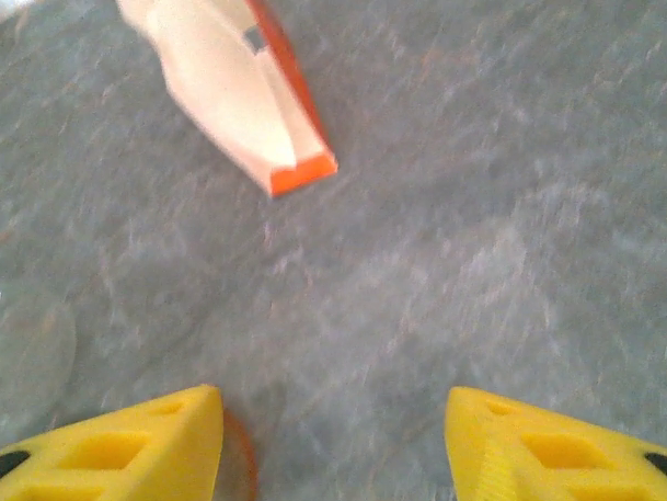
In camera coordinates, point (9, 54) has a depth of 0.431 metres.
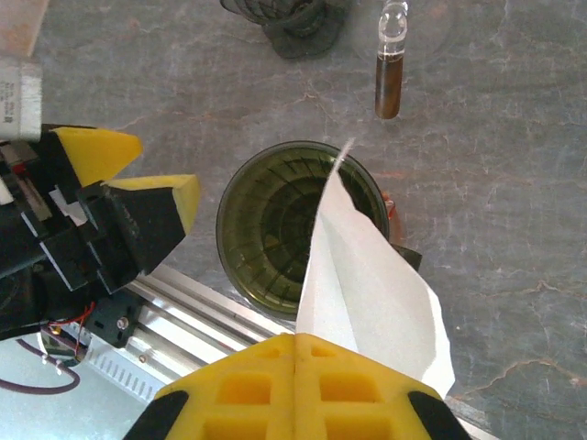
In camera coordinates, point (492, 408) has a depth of 0.317 metres.
